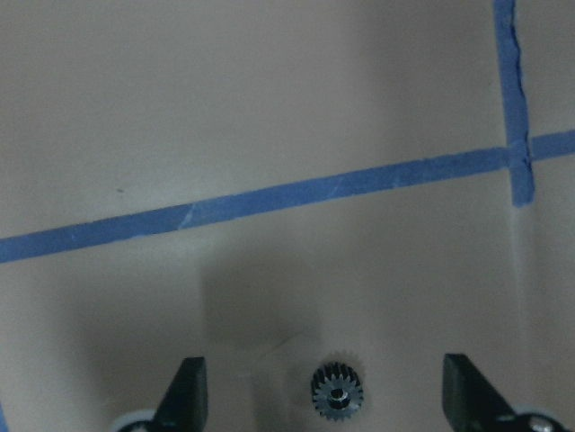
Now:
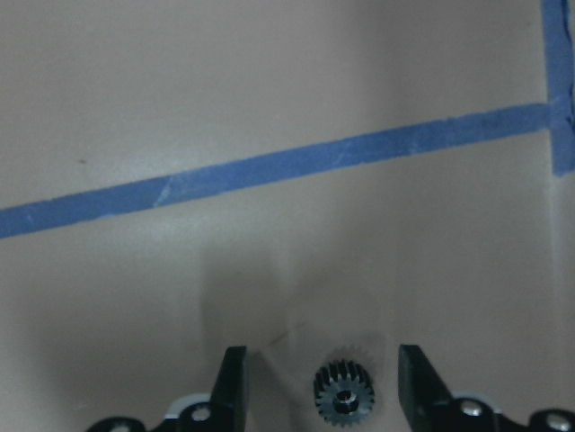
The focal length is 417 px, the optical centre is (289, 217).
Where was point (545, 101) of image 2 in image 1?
[505, 145]
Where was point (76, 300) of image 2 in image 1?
[109, 308]
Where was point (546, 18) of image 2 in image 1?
[504, 79]
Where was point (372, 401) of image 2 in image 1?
[361, 399]
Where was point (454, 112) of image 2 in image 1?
[429, 153]
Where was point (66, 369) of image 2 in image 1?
[96, 368]
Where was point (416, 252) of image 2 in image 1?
[399, 270]
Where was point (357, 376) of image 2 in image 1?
[348, 376]
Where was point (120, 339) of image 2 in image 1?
[145, 342]
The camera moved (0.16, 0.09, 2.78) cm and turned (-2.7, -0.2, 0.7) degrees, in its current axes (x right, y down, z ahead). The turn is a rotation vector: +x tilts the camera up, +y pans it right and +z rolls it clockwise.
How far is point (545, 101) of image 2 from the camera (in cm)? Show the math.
In image 1: (505, 145)
Lens distortion: small
Without the rotation = (505, 145) rotated by (2.7, 0.2, -0.7) degrees = (508, 122)
Shift in x = 508 - 545 = -37 px
Pixels from centre = 508 - 289 = 219 px
Depth = (focal length × move right - pixels from centre × move ahead) / shift = (417 × 0.16 - 219 × 2.78) / (-37) = (66.72 - 608.82) / (-37) = -542.1 / (-37) = 14.7 cm
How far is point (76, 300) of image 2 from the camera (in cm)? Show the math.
In image 1: (109, 308)
Lens distortion: small
Without the rotation = (109, 308) rotated by (2.7, 0.2, -0.7) degrees = (113, 290)
Shift in x = 113 - 76 = 37 px
Pixels from centre = 113 - 289 = -176 px
Depth = (focal length × move right - pixels from centre × move ahead) / shift = (417 × 0.16 - (-176) × 2.78) / 37 = (66.72 - (-489.28)) / 37 = 556 / 37 = 15.0 cm
